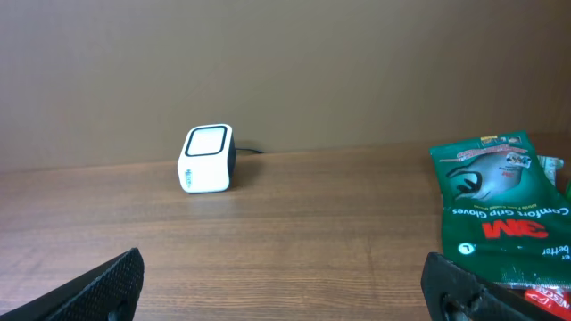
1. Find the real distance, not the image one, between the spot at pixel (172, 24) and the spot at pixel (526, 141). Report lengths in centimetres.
63.0
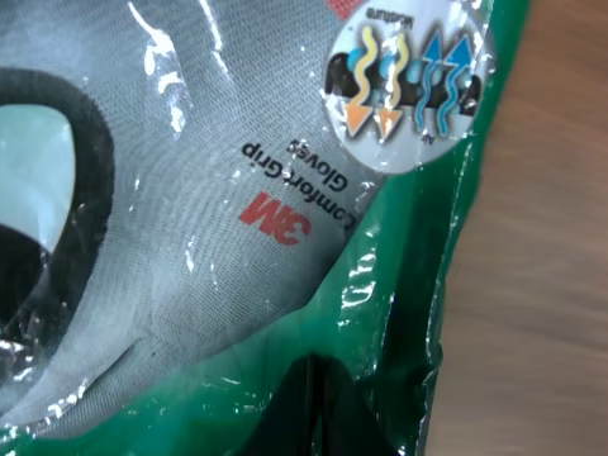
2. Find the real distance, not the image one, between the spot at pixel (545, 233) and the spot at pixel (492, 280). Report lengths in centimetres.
1.9
